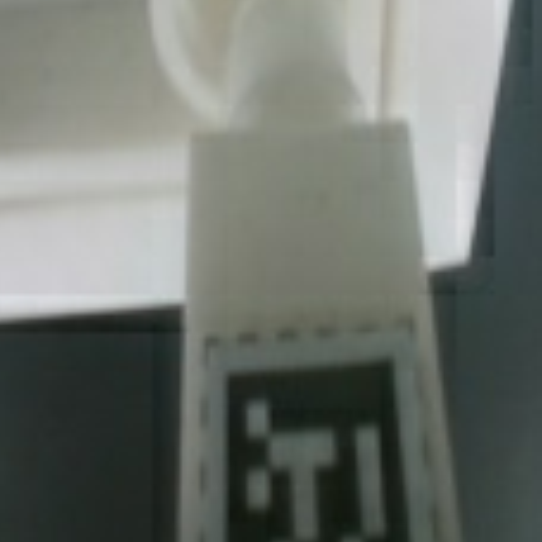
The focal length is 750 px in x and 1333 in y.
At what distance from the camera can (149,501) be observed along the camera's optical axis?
0.28 m

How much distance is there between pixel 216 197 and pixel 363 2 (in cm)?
5.8

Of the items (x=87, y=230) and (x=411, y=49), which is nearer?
(x=411, y=49)

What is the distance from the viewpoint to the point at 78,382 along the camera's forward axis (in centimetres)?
24.0

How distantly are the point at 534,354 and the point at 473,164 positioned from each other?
10.3 centimetres

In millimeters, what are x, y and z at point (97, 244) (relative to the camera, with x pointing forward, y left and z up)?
(163, 38, 3)

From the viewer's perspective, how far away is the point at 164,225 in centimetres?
16.1

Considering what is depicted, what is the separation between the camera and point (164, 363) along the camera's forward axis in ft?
0.78

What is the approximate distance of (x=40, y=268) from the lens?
165 millimetres

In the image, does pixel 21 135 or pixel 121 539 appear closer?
pixel 21 135

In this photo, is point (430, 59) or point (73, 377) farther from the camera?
point (73, 377)

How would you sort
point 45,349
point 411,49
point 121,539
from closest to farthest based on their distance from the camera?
point 411,49 < point 45,349 < point 121,539

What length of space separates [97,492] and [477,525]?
0.14 metres

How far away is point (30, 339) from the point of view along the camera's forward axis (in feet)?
0.75

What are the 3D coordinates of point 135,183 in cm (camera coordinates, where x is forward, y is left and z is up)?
(15.6, 2.8, 1.0)

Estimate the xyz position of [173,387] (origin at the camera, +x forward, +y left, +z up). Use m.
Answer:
(0.244, 0.032, -0.021)

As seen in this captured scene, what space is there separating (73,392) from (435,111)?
141 mm

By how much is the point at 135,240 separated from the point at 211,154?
3.05 inches

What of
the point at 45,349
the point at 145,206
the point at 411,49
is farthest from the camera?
the point at 45,349

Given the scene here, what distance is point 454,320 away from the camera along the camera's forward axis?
23.2cm

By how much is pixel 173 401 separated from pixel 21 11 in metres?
0.10

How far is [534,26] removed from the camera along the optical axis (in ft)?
0.58

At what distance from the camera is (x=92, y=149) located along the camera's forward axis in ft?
0.50
